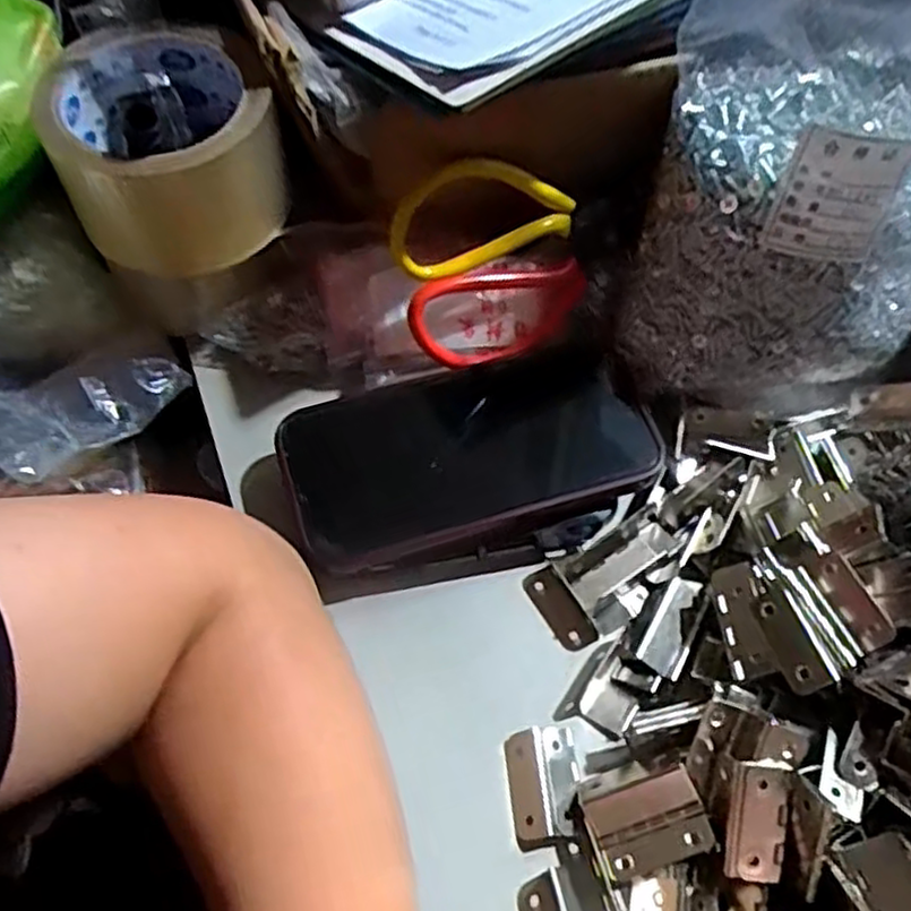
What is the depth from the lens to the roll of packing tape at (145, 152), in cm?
35.6
